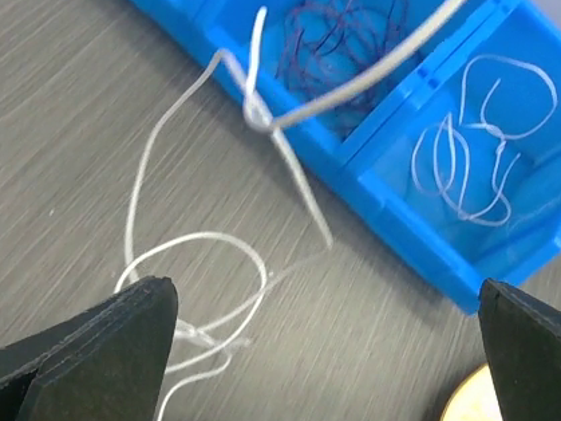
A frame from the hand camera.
- Please report the distance between the lens and the point at (109,90). Give it in inches. Tell me briefly.
- The depth is 16.2 in.
- The point at (297,355) or the point at (469,126): which one is nearer the camera? Tell me briefly.
- The point at (297,355), I think.
- Could you estimate how far the point at (446,339) is from the camera in inches? Tell me briefly.
- The point at (446,339) sits about 16.3 in away.
- please estimate depth for the point at (95,317)
Give it in inches. Tell me briefly.
- 4.5 in from the camera.
- What's the distance from my viewpoint to the point at (119,350) in inches? Tell me briefly.
- About 4.5 in from the camera.
- Report the point-to-point distance between the point at (446,339) and the point at (109,90). Give it in inches. Tell me briefly.
- It's about 12.9 in.
- Distance of the point at (309,329) from the lens in inches? Tell me briefly.
- Estimated at 15.0 in.
